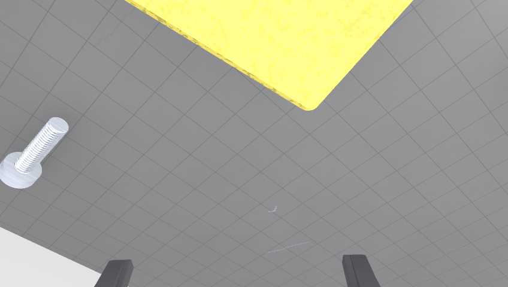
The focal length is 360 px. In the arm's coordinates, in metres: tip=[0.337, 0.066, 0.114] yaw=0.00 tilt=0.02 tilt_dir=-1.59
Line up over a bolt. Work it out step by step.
Bolt: at (27, 162)
Going straight down, the gripper lands at: (240, 172)
Gap right in the image ≈ -0.088 m
Gap up in the image ≈ 0.019 m
Image right, in the arm's axes = (cos(yaw), sin(yaw)) = (cos(0.00), sin(0.00)) = (1.000, 0.000)
Image up, in the arm's axes = (-sin(yaw), cos(yaw)) = (0.000, 1.000)
Move = gap right * image right + gap up * image up = -0.088 * (1.000, 0.000) + 0.019 * (0.000, 1.000) = (-0.088, 0.019) m
Target = tip + move = (0.337, 0.066) + (-0.088, 0.019) = (0.249, 0.085) m
Length of the move = sqrt((-0.088)^2 + 0.019^2) = 0.090 m
Lined up before moving (within 0.02 m)? 0.090 >= 0.02, so no
